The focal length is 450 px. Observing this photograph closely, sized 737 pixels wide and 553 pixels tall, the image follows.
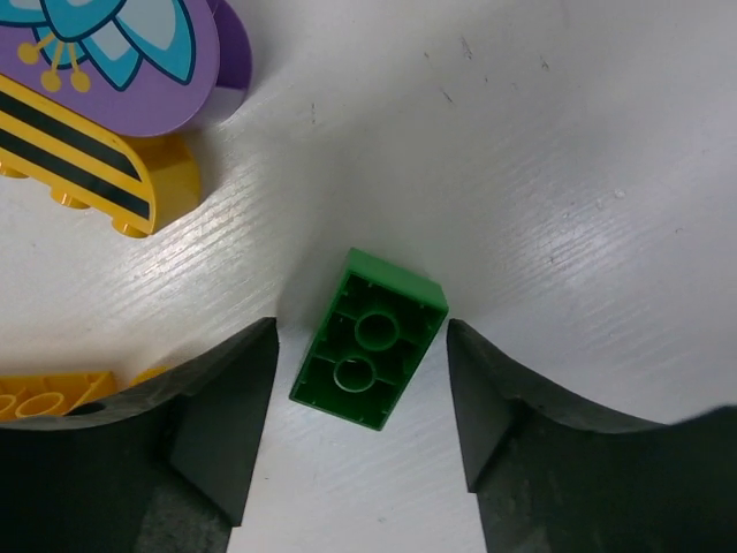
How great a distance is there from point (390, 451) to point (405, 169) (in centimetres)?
10.7

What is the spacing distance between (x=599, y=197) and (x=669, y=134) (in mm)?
27

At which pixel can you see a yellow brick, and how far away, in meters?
(46, 398), 0.148 meters

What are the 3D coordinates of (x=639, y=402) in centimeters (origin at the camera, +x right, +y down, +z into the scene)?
(9.8, 4.9, 16.8)

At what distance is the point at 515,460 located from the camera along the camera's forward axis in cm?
7.3

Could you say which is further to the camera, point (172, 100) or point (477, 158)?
point (477, 158)

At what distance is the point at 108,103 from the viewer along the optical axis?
10.1 cm

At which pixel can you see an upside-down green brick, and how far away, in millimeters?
(369, 340), 135 millimeters

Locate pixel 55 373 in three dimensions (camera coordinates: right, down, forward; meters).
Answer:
(-0.116, 0.036, 0.161)

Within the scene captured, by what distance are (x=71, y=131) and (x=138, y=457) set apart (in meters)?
0.080

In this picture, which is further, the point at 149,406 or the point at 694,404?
the point at 694,404

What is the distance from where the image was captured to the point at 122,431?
0.198 feet

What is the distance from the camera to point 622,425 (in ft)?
0.214

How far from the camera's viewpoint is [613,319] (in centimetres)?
15.6

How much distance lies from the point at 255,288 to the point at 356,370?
4.4cm

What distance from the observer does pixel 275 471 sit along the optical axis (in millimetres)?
177

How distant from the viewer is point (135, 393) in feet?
0.280

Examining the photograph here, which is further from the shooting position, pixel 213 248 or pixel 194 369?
pixel 213 248

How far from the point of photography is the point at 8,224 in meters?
0.142
